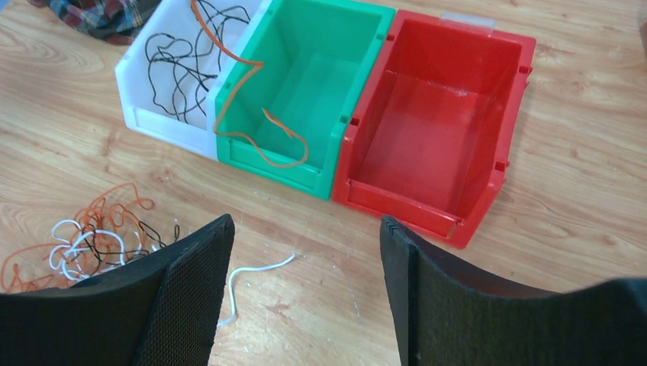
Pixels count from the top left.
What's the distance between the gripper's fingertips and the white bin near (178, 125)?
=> Around 23.8 centimetres.
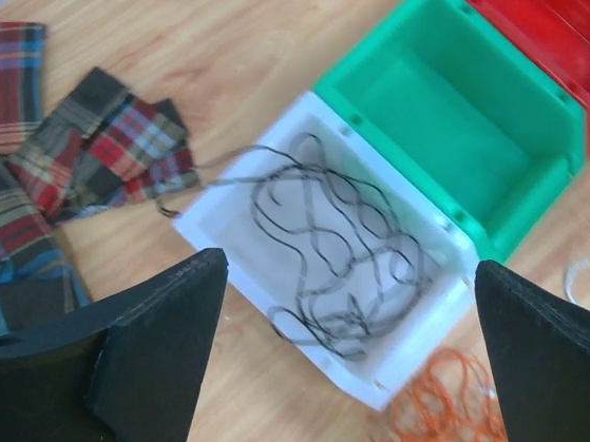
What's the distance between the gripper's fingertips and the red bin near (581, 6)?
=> Around 35.5 centimetres.
